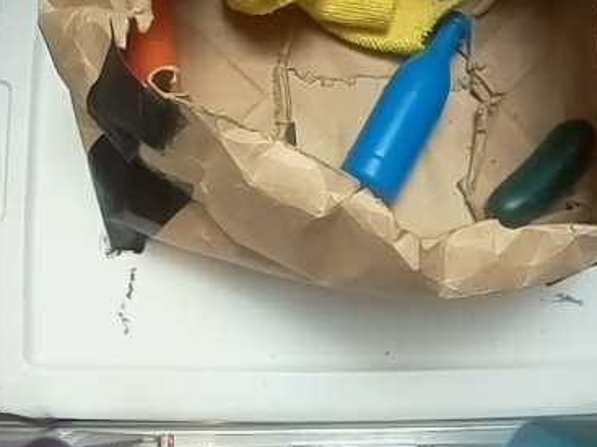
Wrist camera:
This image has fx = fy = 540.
Please tell me the depth of the point at x=409, y=30 as seen from the camera.
1: 0.301 meters
2: 0.622 meters
3: 0.433 meters
1
How far is the point at x=217, y=304 away from the point at x=453, y=429?
1: 0.686 meters
2: 0.142 meters
3: 0.312 meters
4: 0.065 meters
2
How far away from the viewer does the point at x=114, y=252 sit?
1: 0.089 meters
2: 0.287 meters
3: 0.160 meters
2
Depth-wise, which is further back, the point at x=492, y=238 or the point at x=217, y=304?
1: the point at x=492, y=238
2: the point at x=217, y=304
2
How long would a straight line from the point at x=114, y=252 to the point at x=109, y=264 be?
0.007 meters.
Is the point at x=453, y=429 less than 0.5 meters out from the lens?
1: No
2: Yes
2
Tell me how far into the scene the point at x=537, y=33 sits, measured from the camera.
1: 0.157 meters
2: 0.315 meters
2
how far away is the point at x=109, y=264 from the camera in this shot
1: 0.175 meters
2: 0.286 meters
2
